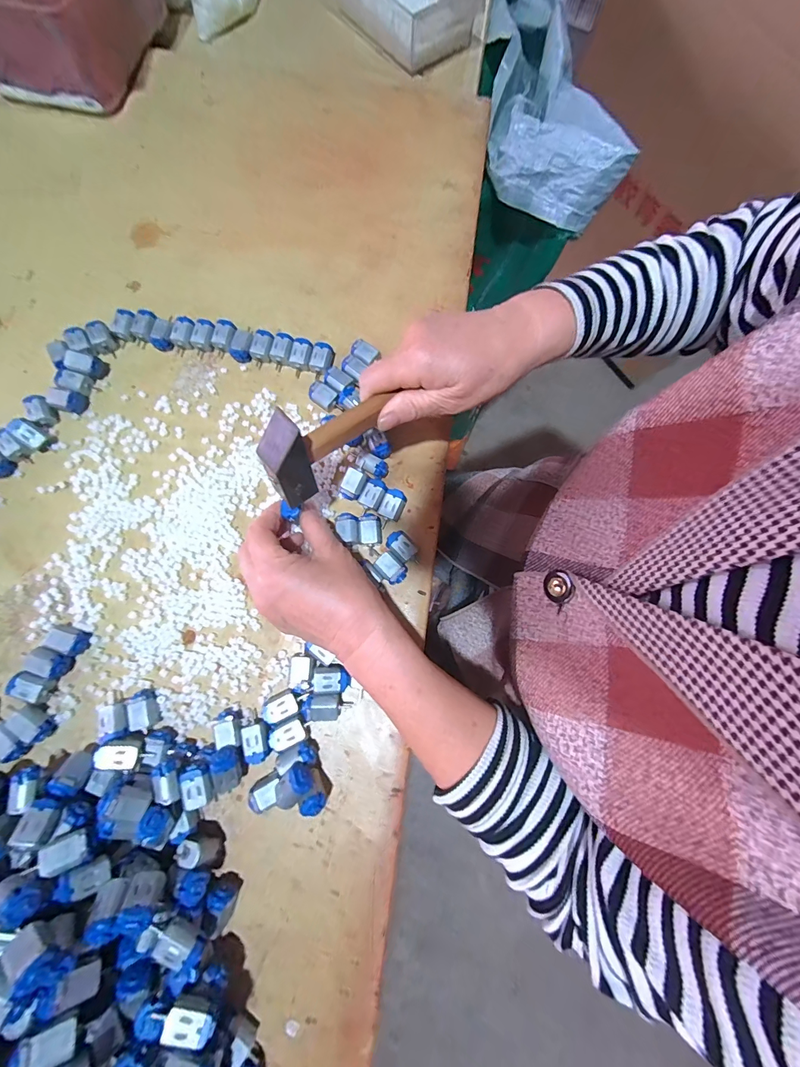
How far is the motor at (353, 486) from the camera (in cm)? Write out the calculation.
Edge pixels: (359, 470), (346, 499)
Real span ≈ 2.8 cm
Span in the image = √((359 - 346)² + (499 - 470)²) = 32 px
Focal length ≈ 390 px
Distance from the camera = focal length · real span / span in the image = 390 · 2.8 / 32 = 34.1 cm
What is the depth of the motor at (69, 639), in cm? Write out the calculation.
Edge pixels: (47, 633), (89, 647)
Real span ≈ 3.5 cm
Span in the image = √((89 - 47)² + (647 - 633)²) = 44 px
Distance from the camera = focal length · real span / span in the image = 390 · 3.5 / 44 = 31.0 cm
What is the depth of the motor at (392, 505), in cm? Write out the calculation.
Edge pixels: (399, 489), (385, 521)
Real span ≈ 3.1 cm
Span in the image = √((399 - 385)² + (521 - 489)²) = 35 px
Distance from the camera = focal length · real span / span in the image = 390 · 3.1 / 35 = 34.5 cm
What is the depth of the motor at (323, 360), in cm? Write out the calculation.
Edge pixels: (321, 341), (321, 374)
Real span ≈ 3.2 cm
Span in the image = 374 - 341 = 33 px
Distance from the camera = focal length · real span / span in the image = 390 · 3.2 / 33 = 37.8 cm
